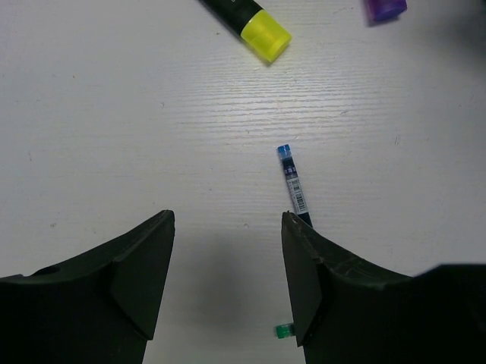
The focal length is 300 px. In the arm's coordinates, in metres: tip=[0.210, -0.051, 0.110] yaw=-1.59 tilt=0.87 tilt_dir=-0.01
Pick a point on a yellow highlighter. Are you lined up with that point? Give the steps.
Yellow highlighter: at (244, 15)
Where the gripper would land, going straight down: (233, 203)
Error right in the image ≈ 0.009 m
Error up in the image ≈ 0.147 m
Image right, in the arm's axes = (cos(yaw), sin(yaw)) = (cos(-1.59), sin(-1.59)) = (-0.019, -1.000)
Image up, in the arm's axes = (-sin(yaw), cos(yaw)) = (1.000, -0.019)
Move = error right · image right + error up · image up = 0.009 · (-0.019, -1.000) + 0.147 · (1.000, -0.019) = (0.147, -0.012) m
Target = tip + move = (0.210, -0.051) + (0.147, -0.012) = (0.357, -0.063) m
Distance to move = √(0.147² + (-0.012)²) = 0.147 m
Lined up (within 0.02 m)? 0.147 ≥ 0.02, so no
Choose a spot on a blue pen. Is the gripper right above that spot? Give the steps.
Blue pen: at (284, 151)
Where the gripper would land, going straight down: (233, 203)
Error right in the image ≈ 0.042 m
Error up in the image ≈ 0.043 m
Image right, in the arm's axes = (cos(yaw), sin(yaw)) = (cos(-1.59), sin(-1.59)) = (-0.019, -1.000)
Image up, in the arm's axes = (-sin(yaw), cos(yaw)) = (1.000, -0.019)
Move = error right · image right + error up · image up = 0.042 · (-0.019, -1.000) + 0.043 · (1.000, -0.019) = (0.042, -0.043) m
Target = tip + move = (0.210, -0.051) + (0.042, -0.043) = (0.252, -0.094) m
Distance to move = √(0.042² + (-0.043)²) = 0.060 m
Lined up (within 0.02 m)? 0.060 ≥ 0.02, so no
